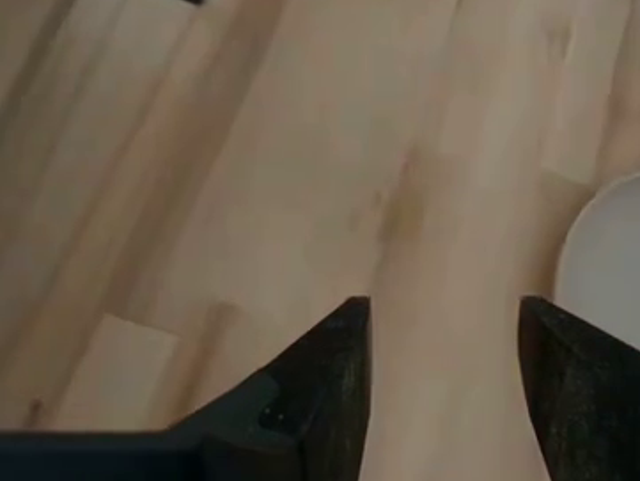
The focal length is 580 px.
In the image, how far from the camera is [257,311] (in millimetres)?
339

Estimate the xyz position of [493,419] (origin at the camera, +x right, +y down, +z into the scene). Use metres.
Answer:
(0.107, 0.110, 0.342)

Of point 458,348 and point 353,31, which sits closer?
point 458,348

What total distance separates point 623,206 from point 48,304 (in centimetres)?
35.9

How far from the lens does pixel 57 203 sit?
1.111ft

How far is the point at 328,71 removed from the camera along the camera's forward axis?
0.383 m

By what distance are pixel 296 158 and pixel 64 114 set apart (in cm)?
13.4

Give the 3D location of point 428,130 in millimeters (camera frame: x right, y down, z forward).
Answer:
(74, -75, 383)

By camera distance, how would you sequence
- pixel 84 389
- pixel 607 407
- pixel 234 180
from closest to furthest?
pixel 607 407, pixel 84 389, pixel 234 180

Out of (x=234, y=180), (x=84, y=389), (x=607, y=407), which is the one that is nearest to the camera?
(x=607, y=407)

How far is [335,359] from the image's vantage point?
78mm

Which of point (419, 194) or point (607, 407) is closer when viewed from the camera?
point (607, 407)

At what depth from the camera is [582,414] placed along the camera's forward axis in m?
0.074

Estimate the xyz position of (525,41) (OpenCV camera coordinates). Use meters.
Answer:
(0.155, -0.150, 0.413)

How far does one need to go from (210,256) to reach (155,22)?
15.4cm

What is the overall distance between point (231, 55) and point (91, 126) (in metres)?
0.095

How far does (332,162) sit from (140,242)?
122 mm

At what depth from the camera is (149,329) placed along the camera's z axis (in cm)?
32.9

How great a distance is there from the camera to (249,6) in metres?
0.386

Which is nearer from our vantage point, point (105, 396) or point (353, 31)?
point (105, 396)

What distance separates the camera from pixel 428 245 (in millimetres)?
364

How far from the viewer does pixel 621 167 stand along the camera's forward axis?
0.399 metres

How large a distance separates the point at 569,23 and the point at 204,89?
282 millimetres
